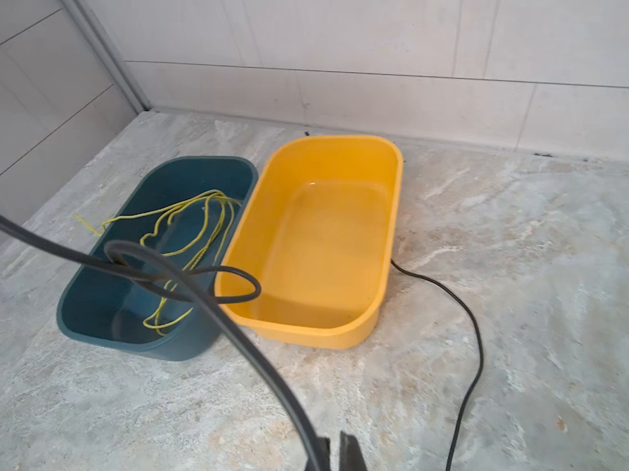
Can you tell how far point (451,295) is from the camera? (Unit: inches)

about 12.7 in

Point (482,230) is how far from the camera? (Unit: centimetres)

about 36.0 cm

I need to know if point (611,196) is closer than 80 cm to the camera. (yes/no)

yes

